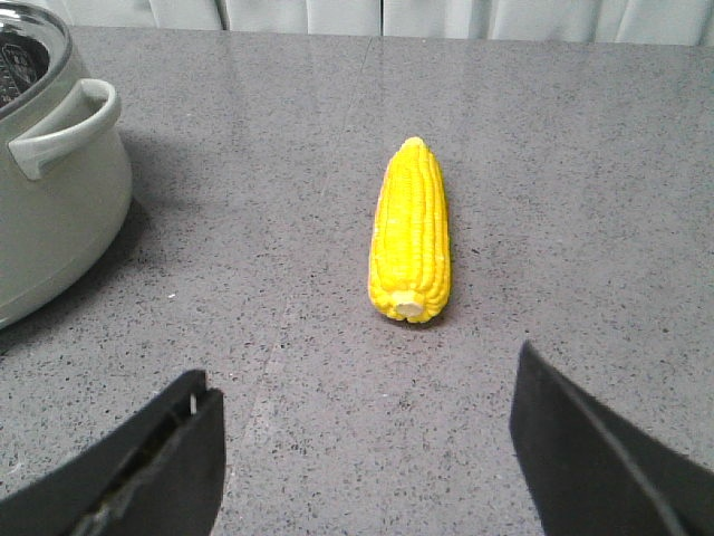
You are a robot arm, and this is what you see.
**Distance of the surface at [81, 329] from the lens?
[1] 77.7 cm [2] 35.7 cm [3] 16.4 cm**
[2]

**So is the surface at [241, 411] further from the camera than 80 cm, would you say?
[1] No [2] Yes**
[1]

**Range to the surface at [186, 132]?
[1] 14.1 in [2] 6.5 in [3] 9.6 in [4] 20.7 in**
[4]

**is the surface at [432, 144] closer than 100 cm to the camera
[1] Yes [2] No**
[1]

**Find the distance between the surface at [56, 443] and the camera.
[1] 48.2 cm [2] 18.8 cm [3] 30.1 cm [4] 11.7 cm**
[3]

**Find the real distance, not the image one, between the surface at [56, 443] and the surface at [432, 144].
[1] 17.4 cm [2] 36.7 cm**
[2]

